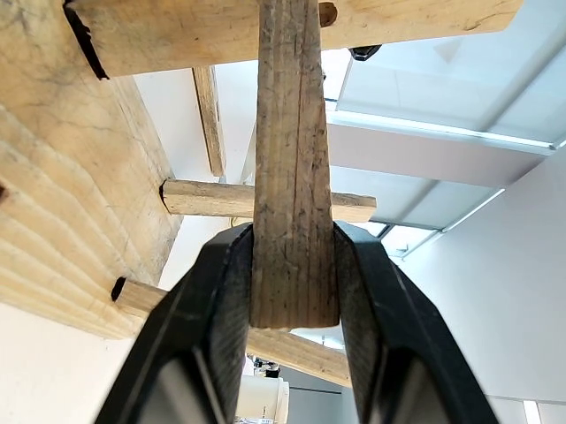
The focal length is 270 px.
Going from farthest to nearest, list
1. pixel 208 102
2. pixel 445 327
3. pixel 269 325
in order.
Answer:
pixel 208 102 → pixel 269 325 → pixel 445 327

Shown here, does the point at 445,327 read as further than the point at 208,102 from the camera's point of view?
No

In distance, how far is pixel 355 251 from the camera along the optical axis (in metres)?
0.071

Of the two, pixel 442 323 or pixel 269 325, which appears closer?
pixel 442 323

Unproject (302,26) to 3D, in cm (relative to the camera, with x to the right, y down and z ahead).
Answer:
(0.6, -8.2, 11.3)

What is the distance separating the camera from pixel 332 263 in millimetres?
90

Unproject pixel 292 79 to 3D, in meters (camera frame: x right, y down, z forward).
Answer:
(0.002, -0.057, 0.109)

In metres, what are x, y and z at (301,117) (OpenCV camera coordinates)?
(0.005, -0.041, 0.105)

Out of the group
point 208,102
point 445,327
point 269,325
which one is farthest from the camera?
point 208,102

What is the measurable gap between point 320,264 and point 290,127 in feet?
0.176

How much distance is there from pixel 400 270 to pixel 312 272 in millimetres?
32

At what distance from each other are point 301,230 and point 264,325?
0.034m

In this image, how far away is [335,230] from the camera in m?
0.091

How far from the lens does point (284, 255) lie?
0.091 metres

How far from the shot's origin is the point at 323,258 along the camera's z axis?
9.1 centimetres

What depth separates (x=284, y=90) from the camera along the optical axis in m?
0.108

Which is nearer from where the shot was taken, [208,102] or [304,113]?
[304,113]

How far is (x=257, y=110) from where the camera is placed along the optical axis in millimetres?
105

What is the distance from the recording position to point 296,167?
100mm

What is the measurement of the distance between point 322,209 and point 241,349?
52mm

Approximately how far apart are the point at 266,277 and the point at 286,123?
0.059m

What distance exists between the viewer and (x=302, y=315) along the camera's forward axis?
86 millimetres

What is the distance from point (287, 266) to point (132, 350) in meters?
0.049
